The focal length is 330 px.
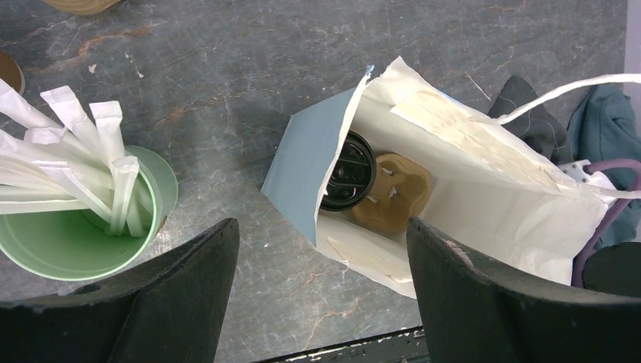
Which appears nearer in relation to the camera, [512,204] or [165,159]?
[512,204]

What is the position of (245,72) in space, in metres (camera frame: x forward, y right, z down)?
(0.416, -0.103, -0.141)

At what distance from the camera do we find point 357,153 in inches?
14.10

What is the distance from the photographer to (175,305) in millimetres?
86

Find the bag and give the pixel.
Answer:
[302, 166]

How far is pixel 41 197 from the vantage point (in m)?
0.243

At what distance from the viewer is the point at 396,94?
8.82 inches

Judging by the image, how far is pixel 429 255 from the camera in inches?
4.52

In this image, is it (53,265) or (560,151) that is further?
(560,151)

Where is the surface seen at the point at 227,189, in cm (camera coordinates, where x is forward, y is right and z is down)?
(41.9, -12.6, 0.9)

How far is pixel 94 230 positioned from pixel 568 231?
17.82 inches

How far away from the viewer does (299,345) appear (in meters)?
0.466

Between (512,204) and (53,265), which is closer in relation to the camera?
(53,265)

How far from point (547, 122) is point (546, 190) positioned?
0.371 m

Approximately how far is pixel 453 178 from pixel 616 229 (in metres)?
0.443

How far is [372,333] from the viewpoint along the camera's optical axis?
0.503 metres

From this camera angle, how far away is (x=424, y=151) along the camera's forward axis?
345 mm

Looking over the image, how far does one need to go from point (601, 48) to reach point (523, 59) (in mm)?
205
